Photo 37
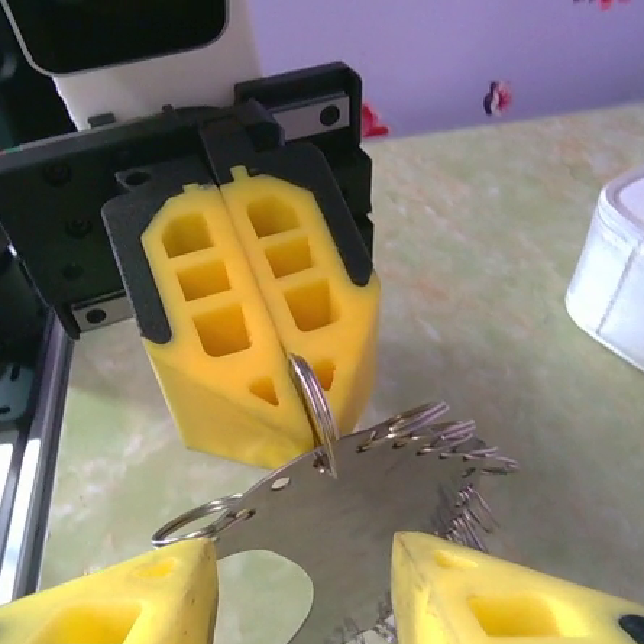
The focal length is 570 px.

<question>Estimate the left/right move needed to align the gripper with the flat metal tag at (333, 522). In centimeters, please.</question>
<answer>0.7 centimeters to the right.</answer>
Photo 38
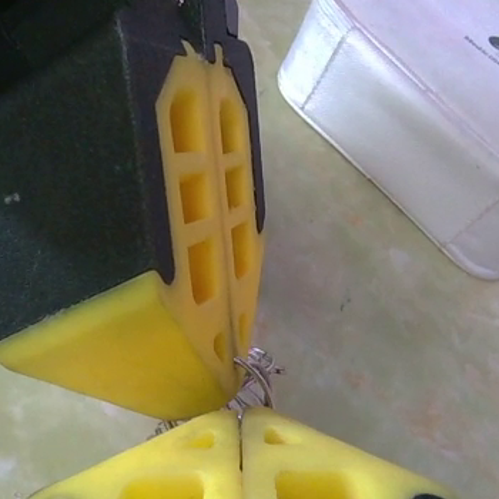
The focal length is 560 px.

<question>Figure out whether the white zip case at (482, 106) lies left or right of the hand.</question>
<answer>Right, judging by the image.</answer>
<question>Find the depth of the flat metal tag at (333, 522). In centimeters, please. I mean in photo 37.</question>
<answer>11.7 centimeters, roughly.</answer>
